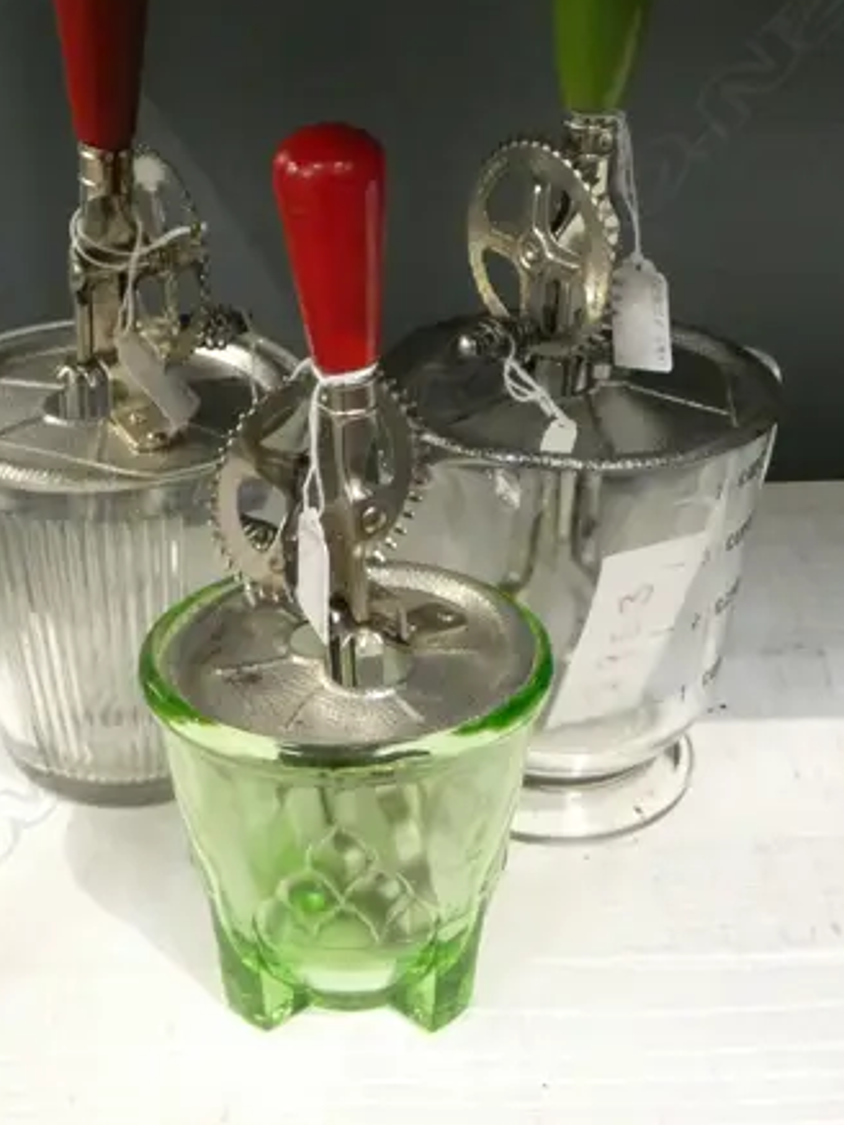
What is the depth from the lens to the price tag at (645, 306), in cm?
70.4
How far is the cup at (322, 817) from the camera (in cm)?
64.3
